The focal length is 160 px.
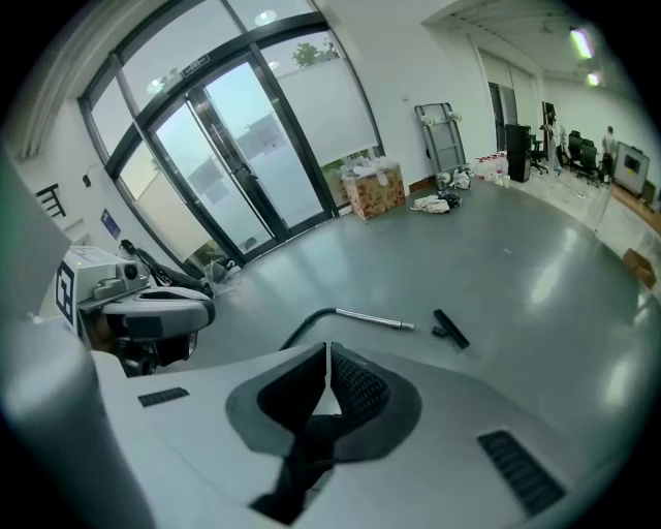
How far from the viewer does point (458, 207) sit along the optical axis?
4.387 feet

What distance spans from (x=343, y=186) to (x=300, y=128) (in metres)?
0.900

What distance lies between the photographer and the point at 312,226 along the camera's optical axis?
219.3cm

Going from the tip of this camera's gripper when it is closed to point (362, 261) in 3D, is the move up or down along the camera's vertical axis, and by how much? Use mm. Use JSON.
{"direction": "up", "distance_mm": 102}

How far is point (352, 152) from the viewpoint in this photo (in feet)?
5.646

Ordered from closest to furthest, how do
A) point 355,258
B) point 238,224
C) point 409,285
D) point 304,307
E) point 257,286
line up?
point 409,285
point 304,307
point 355,258
point 257,286
point 238,224

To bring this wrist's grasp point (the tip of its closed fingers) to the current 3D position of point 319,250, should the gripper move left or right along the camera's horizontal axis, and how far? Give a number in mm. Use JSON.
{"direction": "left", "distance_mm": 99}

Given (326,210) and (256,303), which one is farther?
(326,210)

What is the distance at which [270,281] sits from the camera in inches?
64.93

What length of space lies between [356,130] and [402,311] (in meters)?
2.084

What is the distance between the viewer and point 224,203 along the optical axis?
5.566ft

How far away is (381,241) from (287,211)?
130.5cm

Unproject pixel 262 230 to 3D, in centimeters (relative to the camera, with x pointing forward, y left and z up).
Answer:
(205.5, 92.7, 51.3)

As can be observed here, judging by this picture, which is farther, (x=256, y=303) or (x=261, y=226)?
(x=261, y=226)

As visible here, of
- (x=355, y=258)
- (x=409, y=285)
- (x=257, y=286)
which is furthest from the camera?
(x=257, y=286)

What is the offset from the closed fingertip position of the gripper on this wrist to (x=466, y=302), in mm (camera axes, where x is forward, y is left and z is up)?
(612, -794, -146)

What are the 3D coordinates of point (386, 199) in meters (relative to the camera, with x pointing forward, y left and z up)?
(1.695, -0.677, 0.798)

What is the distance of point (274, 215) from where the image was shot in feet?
6.397

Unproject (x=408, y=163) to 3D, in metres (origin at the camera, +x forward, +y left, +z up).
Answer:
(1.664, -1.016, 1.335)

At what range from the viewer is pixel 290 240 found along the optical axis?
2.217 m

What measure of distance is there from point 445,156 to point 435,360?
2.331 meters

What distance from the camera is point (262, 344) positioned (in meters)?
1.066

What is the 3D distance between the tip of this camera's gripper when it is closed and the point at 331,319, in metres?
0.966

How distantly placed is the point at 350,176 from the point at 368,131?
74.3cm

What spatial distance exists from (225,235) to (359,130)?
225.7 centimetres

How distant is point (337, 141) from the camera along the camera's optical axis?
1.606 m

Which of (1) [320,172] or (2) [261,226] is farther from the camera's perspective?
(2) [261,226]
